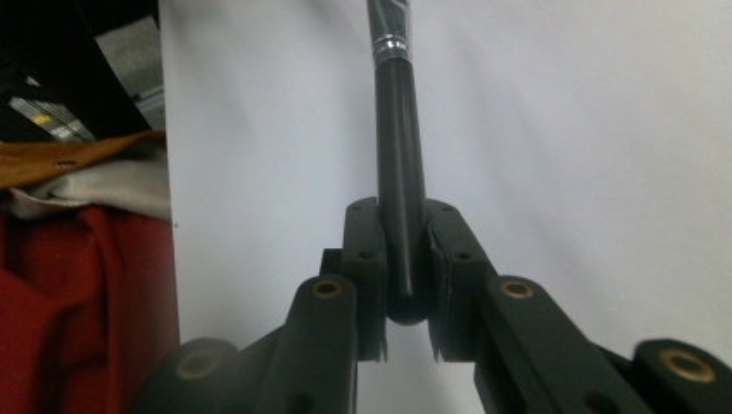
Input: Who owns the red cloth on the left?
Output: Can't tell from the photo
Input: distance from camera to the point at x=517, y=301? In cm, please.
Output: 6.6
Input: What's nearer the camera in this picture, the point at x=121, y=135 or the point at x=649, y=111?
Output: point at x=649, y=111
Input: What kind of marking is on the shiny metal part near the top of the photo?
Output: Rings around it
Input: Tell me if the brush handle at pixel x=399, y=163 is beyond 20 cm from the camera.
Output: no
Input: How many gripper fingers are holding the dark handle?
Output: Two gripper fingers are holding it.
